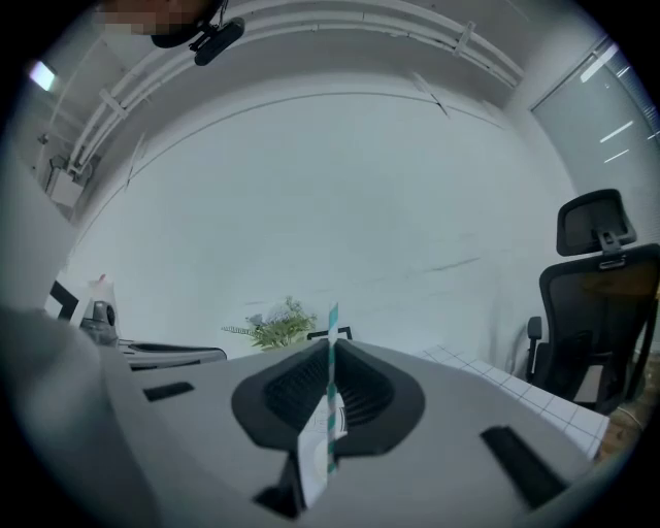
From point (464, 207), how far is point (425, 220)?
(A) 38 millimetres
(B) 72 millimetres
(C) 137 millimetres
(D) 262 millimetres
(D) 262 millimetres
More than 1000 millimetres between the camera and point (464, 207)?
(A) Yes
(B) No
(B) No
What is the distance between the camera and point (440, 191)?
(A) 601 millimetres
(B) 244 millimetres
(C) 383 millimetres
(A) 601 millimetres
